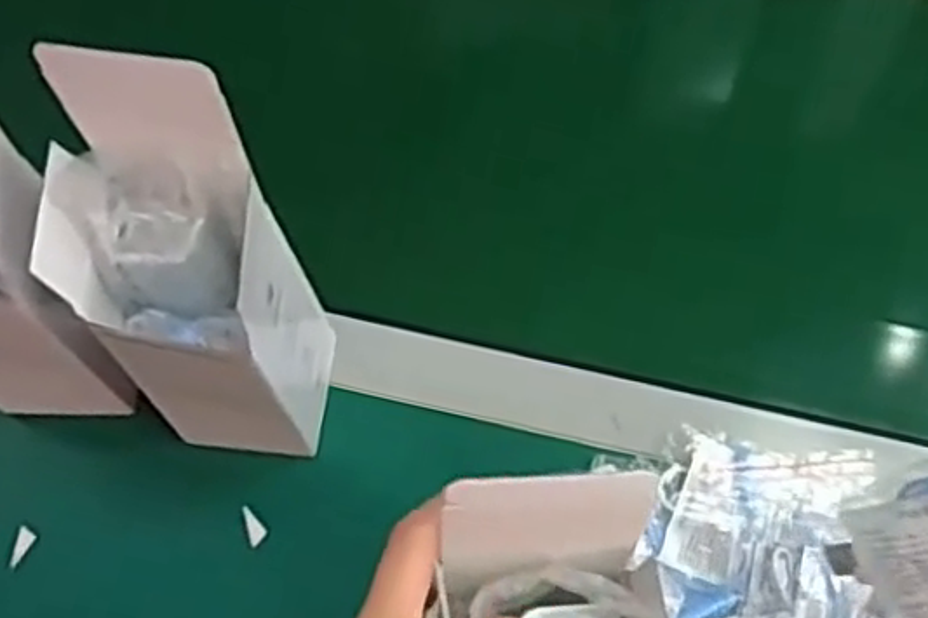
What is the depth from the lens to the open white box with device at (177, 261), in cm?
49.8
